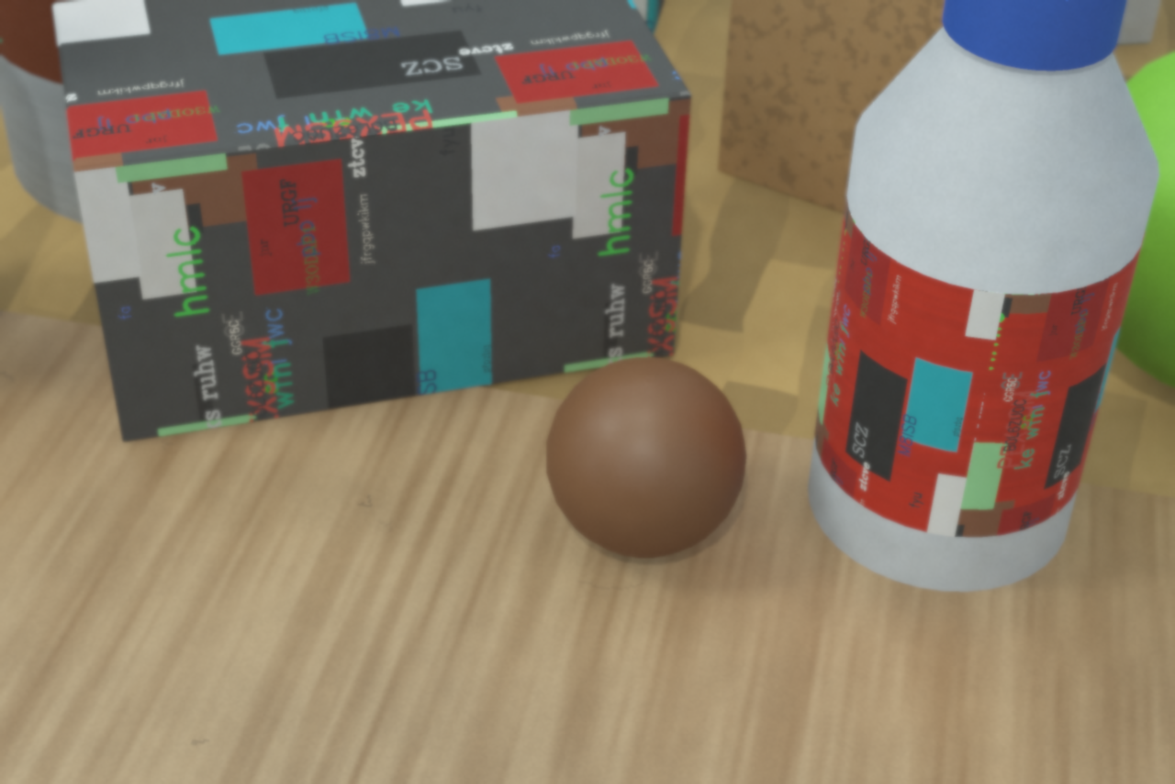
Operator: How far back from the lens is the box at (369,197)?
Robot: Around 37.5 cm.
Operator: In this image, is the ball at (645,457) over 84 cm away from the camera? Answer yes or no.
Robot: No.
Operator: Say the depth of the surface at (269,369).
Robot: Around 39.5 cm.
Operator: i need the depth for the surface at (710,750)
Robot: Around 33.6 cm.
Operator: Compute the depth of the surface at (652,76) in camera coordinates.
Robot: Around 38.5 cm.
